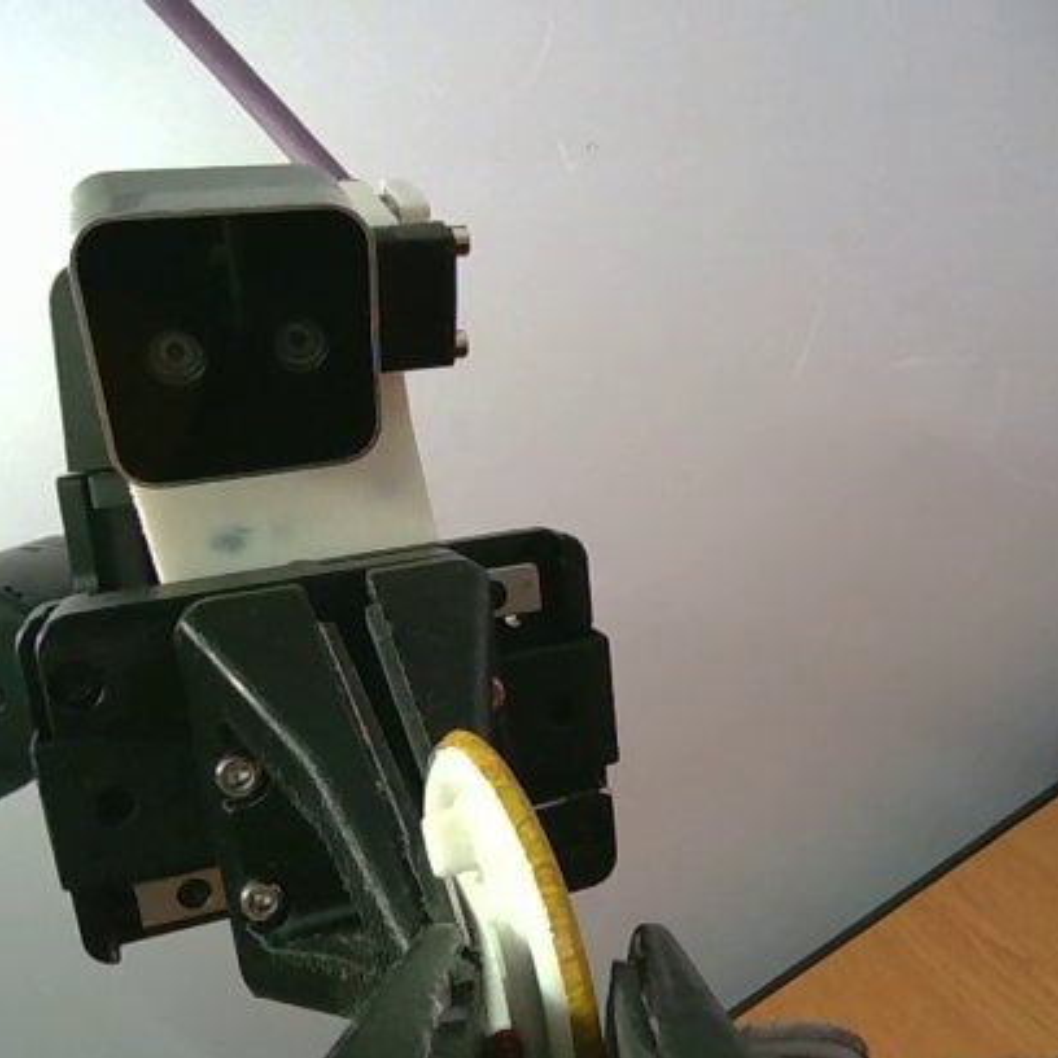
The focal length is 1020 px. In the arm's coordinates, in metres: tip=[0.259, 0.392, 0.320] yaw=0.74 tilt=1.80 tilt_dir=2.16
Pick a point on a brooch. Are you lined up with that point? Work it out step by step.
Brooch: at (532, 908)
Where the gripper would land if lowered vertically: (551, 963)
Error right in the picture ≈ 0.005 m
Error up in the picture ≈ -0.010 m (measured in the arm's xy plane; from this camera angle, the point appears above the landing spot)
Picture right, in the arm's axes = (cos(yaw), sin(yaw)) = (cos(0.74), sin(0.74)) = (0.738, 0.674)
Picture up, in the arm's axes = (-sin(yaw), cos(yaw)) = (-0.674, 0.738)
Move = error right × picture right + error up × picture up = 0.005 × (0.738, 0.674) + (-0.010) × (-0.674, 0.738) = (0.010, -0.004) m
Target = tip + move = (0.259, 0.392) + (0.010, -0.004) = (0.269, 0.388) m
Length of the move = √(0.010² + (-0.004)²) = 0.011 m
Lined up (within 0.02 m)? 0.011 < 0.02, so yes
